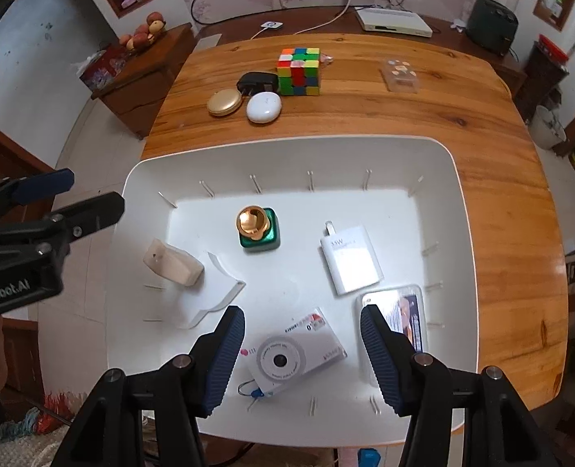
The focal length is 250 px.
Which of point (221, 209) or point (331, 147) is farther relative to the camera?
point (221, 209)

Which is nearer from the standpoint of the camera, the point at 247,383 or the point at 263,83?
the point at 247,383

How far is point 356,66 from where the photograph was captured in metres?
0.331

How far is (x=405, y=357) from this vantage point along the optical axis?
7.3 cm

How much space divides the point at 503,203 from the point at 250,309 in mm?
333

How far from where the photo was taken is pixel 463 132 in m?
0.271

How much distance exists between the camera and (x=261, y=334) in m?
0.235

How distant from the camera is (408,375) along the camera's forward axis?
0.218 feet

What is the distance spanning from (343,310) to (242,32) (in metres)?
1.250

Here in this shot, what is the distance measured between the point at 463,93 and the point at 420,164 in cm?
24.9

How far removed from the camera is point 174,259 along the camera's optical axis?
0.630ft

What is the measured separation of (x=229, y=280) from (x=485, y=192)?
0.318 m

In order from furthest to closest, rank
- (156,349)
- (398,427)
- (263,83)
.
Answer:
(263,83)
(156,349)
(398,427)

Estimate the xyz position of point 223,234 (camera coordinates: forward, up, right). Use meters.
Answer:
(0.272, -0.001, -0.070)

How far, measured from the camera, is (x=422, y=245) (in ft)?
0.768

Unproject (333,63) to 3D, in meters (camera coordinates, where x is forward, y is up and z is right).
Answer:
(0.339, 0.278, 0.070)

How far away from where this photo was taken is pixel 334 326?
227mm

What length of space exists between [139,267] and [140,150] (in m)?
1.337

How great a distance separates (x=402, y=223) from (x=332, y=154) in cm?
10.5

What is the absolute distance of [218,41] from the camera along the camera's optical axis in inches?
35.54

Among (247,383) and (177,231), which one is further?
(177,231)

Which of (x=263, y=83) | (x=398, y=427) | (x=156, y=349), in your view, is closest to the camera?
(x=398, y=427)

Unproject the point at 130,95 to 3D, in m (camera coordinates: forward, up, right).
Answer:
(0.914, 0.671, -0.766)
